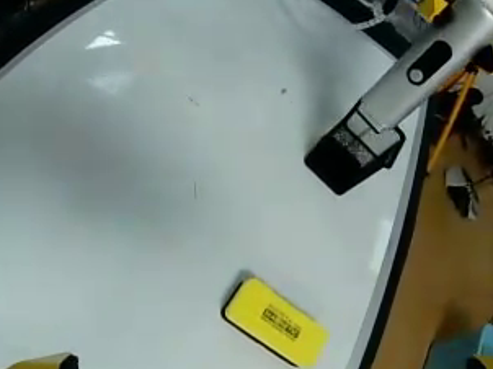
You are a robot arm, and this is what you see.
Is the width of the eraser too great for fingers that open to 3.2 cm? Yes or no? Yes
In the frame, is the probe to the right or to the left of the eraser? right
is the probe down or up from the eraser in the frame up
